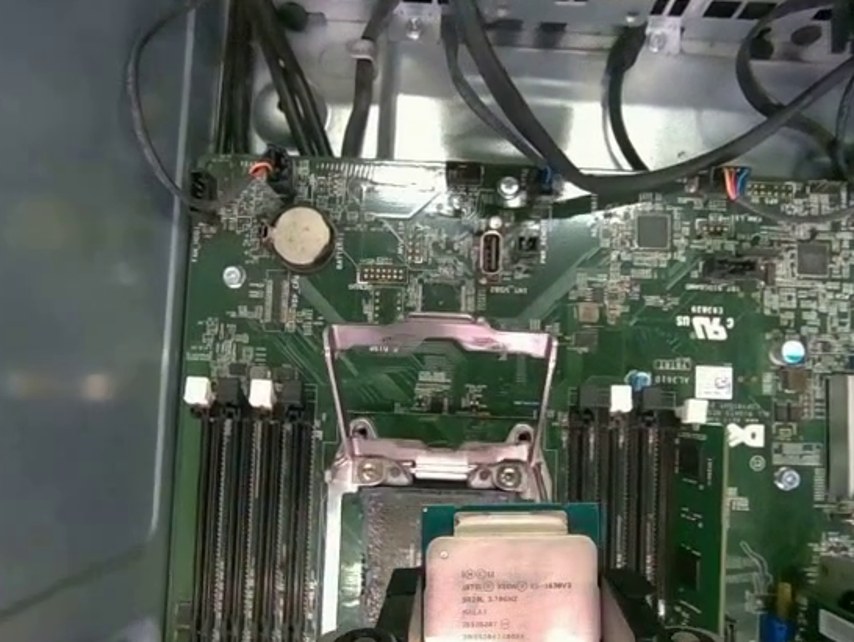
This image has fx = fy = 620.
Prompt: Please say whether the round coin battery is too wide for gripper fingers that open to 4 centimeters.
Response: no

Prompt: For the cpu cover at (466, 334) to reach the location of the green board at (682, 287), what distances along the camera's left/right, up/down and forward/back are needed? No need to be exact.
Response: right: 8 centimeters; up: 2 centimeters; forward: 1 centimeter

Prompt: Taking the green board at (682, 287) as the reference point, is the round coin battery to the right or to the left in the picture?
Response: left

